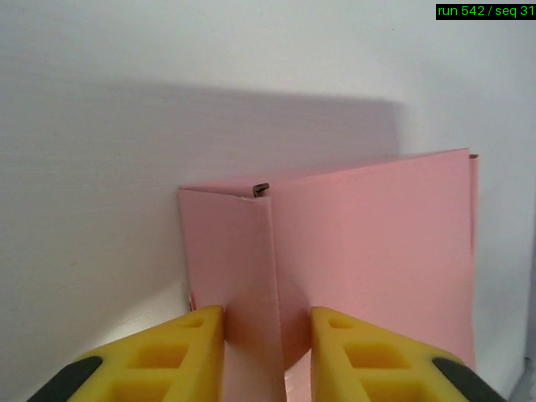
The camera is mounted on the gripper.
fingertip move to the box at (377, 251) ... right: 3.8 cm / up: 0.4 cm / forward: 3.0 cm
